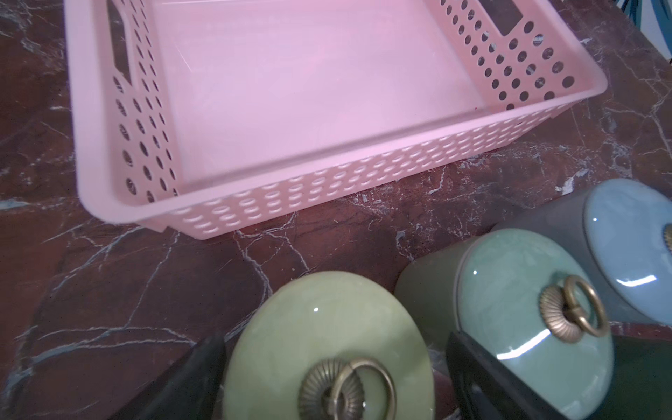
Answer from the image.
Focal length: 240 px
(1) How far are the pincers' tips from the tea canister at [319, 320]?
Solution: 1.8 cm
